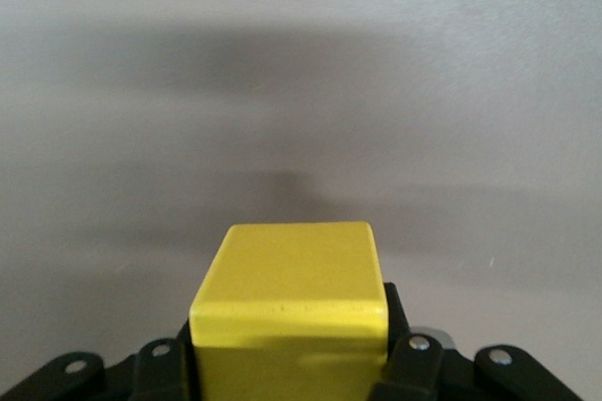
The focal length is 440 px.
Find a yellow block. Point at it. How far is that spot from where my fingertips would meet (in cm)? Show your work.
Where the fingertips would meet: pixel (301, 305), depth ~ 16.4 cm
Yellow block: pixel (288, 313), depth ~ 11.4 cm
Forward = object depth - fingertip depth = 11.4 - 16.4 = -5.0 cm
Right of the fingertips ~ 0.0 cm
Down from the fingertips ~ -1.6 cm
Straight-line distance = sqrt(forward**2 + right**2 + down**2) = sqrt((-5.0)**2 + 0.0**2 + (-1.6)**2) = 5.2 cm
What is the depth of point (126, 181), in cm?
24.6
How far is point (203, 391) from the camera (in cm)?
11.7
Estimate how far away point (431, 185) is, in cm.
23.4
